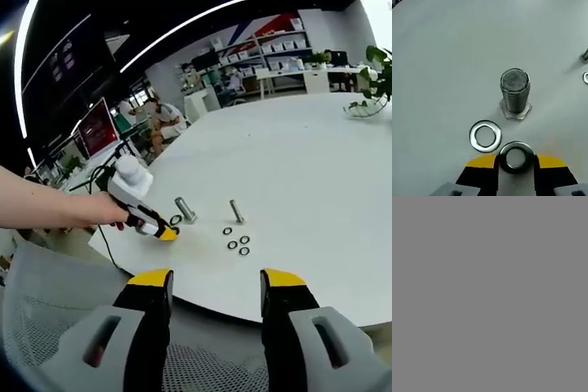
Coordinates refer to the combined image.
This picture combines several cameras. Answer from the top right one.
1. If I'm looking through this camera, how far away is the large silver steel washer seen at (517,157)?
Roughly 12.3 cm from the viewpoint.
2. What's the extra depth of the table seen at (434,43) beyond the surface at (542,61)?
The table seen at (434,43) is 5.5 cm farther back.
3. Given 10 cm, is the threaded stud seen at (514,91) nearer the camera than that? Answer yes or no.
Yes
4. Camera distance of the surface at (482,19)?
20.4 cm or so.
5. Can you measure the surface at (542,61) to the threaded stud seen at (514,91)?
10.4 cm
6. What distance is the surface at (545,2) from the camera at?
About 19.9 cm.
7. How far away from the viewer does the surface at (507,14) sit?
Depth: 19.8 cm.
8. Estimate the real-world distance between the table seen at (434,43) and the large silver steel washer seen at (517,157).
About 22.9 cm.
